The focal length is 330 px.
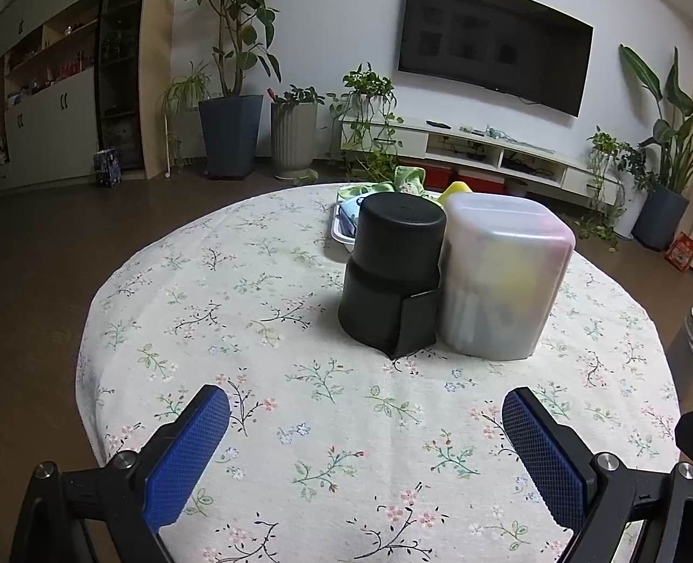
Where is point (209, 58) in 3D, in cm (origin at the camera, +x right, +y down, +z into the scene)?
(-94.7, -152.2, 175.0)

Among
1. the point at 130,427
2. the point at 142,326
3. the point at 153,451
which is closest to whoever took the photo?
the point at 153,451

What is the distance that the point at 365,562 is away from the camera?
136mm

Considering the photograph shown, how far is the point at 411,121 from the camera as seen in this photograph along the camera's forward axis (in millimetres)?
1869

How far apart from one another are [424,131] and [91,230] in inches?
78.71

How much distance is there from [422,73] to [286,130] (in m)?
0.955

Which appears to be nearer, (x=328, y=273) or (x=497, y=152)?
(x=328, y=273)

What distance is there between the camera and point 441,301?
280 mm

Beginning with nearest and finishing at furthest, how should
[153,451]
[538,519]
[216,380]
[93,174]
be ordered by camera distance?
[153,451] < [538,519] < [216,380] < [93,174]

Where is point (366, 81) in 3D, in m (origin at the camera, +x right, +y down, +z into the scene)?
(0.101, -1.175, 1.691)

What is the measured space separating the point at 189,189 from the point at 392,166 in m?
1.258

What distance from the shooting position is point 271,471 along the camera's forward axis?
184 millimetres

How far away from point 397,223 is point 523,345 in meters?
0.161

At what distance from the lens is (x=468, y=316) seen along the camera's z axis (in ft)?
0.854

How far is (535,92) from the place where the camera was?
1.741 meters

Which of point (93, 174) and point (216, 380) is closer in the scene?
point (216, 380)

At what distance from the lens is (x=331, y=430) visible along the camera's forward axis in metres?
0.214

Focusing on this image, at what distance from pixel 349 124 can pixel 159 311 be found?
5.737 ft

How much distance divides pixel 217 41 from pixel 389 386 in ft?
8.192

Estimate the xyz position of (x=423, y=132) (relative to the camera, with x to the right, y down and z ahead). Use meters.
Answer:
(0.443, -0.887, 1.789)

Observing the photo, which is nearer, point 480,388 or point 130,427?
point 130,427

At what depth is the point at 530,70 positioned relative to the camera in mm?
1657

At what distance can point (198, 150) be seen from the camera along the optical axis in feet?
7.032
